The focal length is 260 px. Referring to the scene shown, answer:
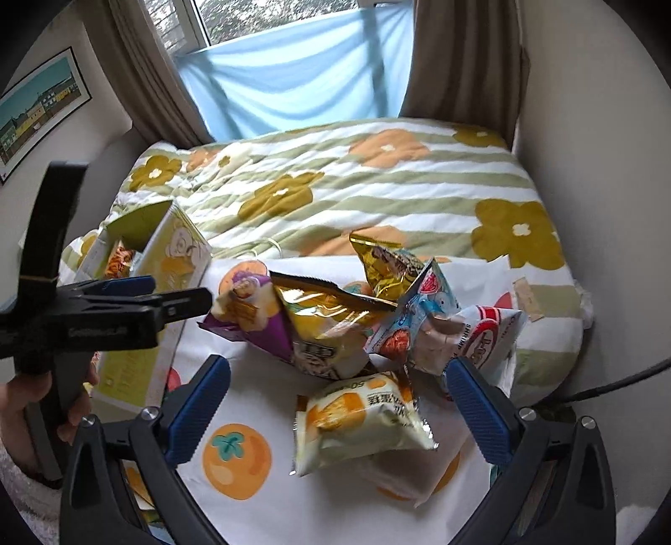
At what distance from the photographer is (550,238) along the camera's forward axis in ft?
1.497

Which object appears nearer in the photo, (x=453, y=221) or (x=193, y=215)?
(x=453, y=221)

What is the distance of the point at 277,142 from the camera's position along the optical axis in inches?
38.44

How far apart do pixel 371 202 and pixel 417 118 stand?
2.224ft

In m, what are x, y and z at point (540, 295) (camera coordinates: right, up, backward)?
(0.422, -0.022, -0.404)

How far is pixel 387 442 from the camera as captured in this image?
0.560 feet

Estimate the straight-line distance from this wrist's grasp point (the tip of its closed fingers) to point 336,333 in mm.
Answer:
75

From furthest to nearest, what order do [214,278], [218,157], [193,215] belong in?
[218,157], [193,215], [214,278]

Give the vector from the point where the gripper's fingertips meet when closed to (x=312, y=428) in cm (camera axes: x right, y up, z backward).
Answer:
(-1.9, -7.6, -5.1)

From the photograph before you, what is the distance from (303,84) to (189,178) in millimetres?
753

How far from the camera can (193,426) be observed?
0.073 m

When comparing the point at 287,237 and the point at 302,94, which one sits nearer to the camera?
the point at 287,237

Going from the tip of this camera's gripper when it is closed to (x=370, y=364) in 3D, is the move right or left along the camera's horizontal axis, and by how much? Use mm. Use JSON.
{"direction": "right", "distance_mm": 34}

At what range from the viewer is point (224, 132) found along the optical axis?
4.282 ft

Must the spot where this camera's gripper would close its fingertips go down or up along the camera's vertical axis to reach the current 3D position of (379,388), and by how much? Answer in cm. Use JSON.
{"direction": "down", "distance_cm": 4.7}

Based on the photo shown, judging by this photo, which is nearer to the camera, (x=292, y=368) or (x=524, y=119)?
(x=292, y=368)

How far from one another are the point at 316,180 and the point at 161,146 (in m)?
1.080

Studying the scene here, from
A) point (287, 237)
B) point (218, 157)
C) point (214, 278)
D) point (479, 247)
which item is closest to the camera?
point (214, 278)

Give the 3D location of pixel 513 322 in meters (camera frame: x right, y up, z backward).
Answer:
(0.160, -0.034, -0.189)

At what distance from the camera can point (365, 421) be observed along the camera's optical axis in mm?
170

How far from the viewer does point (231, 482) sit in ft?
0.688

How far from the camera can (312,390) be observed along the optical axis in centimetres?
26.0

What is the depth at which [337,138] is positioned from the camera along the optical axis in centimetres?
89.2

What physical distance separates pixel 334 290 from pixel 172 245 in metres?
0.250

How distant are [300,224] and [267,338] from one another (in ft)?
1.557

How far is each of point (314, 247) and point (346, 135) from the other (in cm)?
57.6

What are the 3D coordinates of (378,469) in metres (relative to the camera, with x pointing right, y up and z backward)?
(0.039, -0.167, -0.186)
